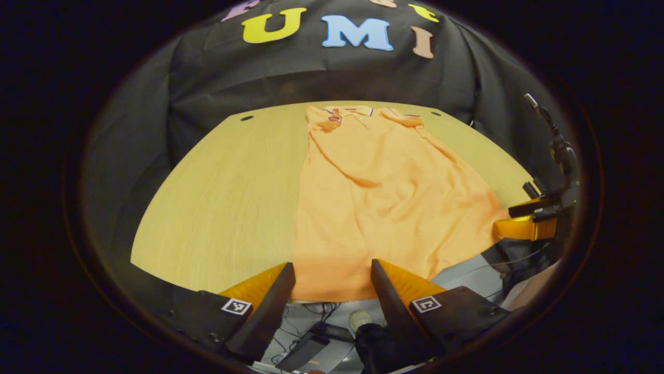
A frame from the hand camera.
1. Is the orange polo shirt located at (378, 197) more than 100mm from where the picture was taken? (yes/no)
yes
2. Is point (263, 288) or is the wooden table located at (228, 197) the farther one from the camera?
the wooden table located at (228, 197)
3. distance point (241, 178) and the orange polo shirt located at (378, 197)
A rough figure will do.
243mm
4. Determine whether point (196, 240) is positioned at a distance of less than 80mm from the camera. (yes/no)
no
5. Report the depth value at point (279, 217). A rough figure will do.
211mm
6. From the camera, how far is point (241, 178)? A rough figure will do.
275mm
